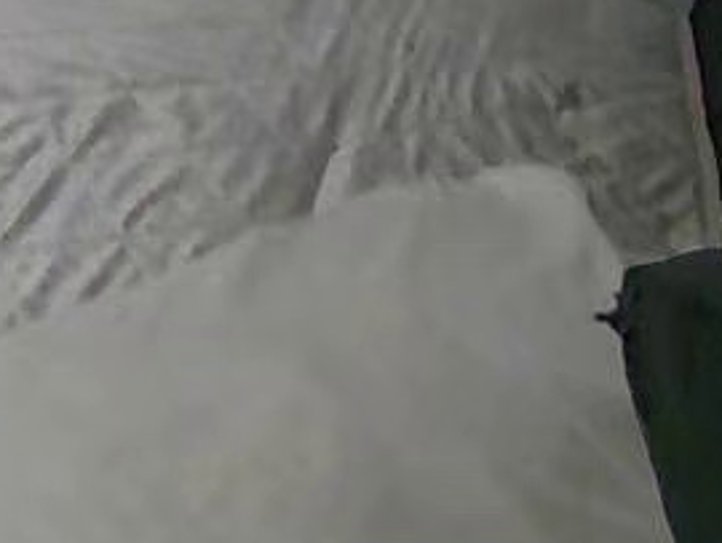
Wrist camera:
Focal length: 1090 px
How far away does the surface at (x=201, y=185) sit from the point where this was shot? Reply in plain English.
Estimated at 809 mm.
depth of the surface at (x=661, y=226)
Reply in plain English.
Approximately 923 mm.
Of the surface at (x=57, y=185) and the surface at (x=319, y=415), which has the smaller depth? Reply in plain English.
I'd say the surface at (x=319, y=415).
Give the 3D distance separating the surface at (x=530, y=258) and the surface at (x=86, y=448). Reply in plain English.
Approximately 259 mm.
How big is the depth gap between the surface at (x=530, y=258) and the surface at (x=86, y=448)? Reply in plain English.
The surface at (x=530, y=258) is 174 mm farther back.
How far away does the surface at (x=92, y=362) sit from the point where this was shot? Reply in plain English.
Looks like 443 mm.
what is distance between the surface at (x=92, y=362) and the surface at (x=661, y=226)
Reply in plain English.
Estimated: 595 mm.
